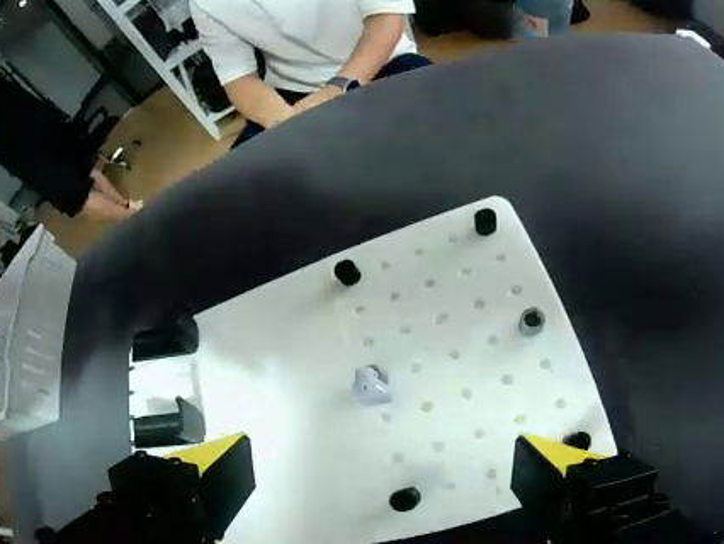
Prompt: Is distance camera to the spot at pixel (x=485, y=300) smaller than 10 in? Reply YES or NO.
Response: YES

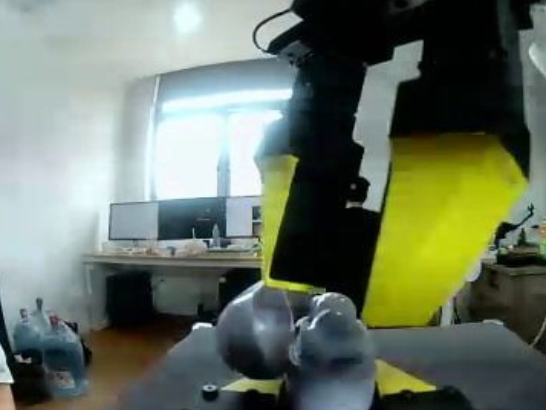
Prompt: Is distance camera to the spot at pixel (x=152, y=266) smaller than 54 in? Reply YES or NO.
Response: NO

